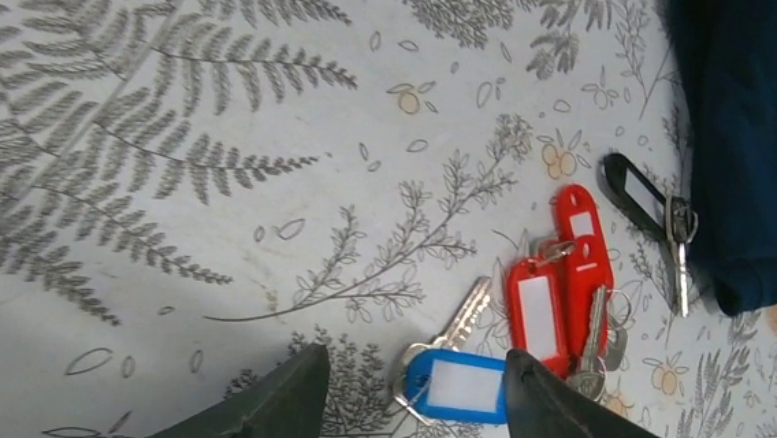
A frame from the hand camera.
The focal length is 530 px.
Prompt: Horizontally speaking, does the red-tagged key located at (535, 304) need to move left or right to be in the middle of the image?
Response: left

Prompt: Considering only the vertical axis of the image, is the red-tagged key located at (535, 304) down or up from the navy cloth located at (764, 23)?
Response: down

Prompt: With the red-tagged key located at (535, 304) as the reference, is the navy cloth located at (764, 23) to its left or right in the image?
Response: right

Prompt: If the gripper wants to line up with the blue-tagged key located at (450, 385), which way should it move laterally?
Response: right

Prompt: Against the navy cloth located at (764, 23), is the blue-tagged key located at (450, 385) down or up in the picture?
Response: down

